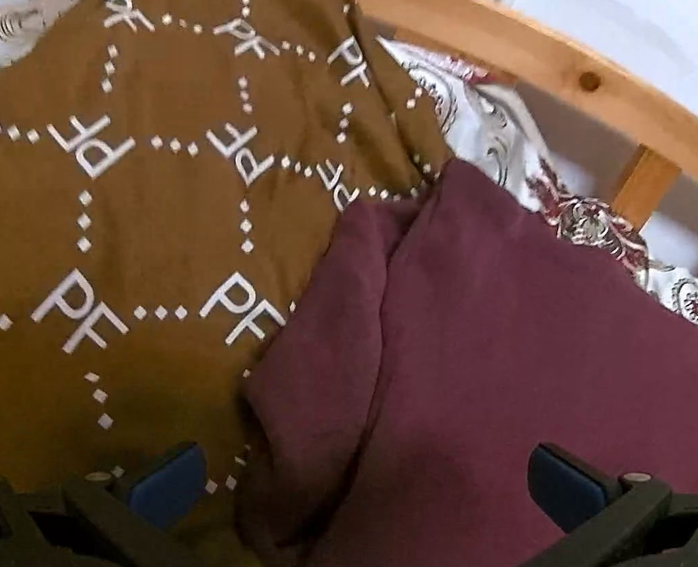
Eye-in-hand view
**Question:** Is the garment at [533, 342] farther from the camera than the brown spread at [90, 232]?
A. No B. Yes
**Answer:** B.

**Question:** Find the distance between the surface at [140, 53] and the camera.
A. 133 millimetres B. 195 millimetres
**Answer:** B.

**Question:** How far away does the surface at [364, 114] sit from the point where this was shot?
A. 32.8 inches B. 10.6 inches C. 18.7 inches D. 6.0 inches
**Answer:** B.

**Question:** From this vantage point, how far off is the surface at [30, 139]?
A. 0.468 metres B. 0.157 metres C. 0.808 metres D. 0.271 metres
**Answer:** B.

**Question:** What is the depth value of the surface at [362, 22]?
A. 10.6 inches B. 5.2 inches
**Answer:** A.

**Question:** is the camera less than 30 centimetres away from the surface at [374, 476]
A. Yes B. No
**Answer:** A.

